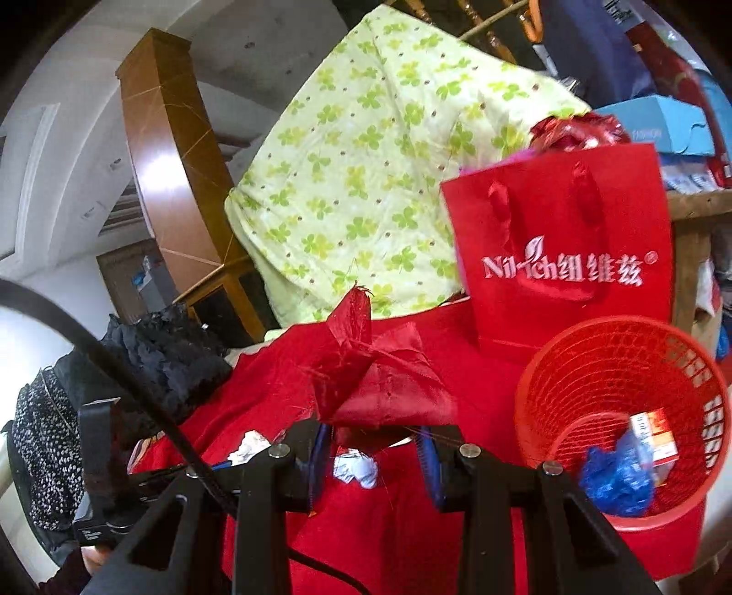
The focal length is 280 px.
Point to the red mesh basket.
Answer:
[612,357]

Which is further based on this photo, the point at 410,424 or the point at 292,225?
the point at 292,225

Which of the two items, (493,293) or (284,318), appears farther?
(284,318)

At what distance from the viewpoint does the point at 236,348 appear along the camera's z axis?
4.037 ft

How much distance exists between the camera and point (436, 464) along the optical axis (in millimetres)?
77

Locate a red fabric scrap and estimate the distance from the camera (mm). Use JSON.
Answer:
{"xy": [379, 385], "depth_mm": 87}

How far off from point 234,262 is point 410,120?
3.054 feet

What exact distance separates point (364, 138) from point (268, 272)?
730mm

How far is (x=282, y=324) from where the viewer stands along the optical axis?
132.6 centimetres

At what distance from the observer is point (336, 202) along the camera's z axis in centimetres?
107.8

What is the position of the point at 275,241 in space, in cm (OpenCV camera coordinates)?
(-41.9, -34.9, 114.6)

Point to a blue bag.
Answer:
(616, 475)

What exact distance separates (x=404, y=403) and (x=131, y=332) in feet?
3.39

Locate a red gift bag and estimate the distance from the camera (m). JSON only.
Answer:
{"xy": [563, 257], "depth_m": 0.299}

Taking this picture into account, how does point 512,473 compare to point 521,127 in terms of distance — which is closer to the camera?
point 512,473

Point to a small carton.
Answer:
(652, 432)

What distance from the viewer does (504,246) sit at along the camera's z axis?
36.6cm

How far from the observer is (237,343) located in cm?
123.9

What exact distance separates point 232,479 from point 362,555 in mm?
292

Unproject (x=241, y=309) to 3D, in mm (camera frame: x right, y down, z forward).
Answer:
(-583, -56, 1177)

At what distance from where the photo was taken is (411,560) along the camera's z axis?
0.22m

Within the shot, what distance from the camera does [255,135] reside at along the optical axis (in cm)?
320.1
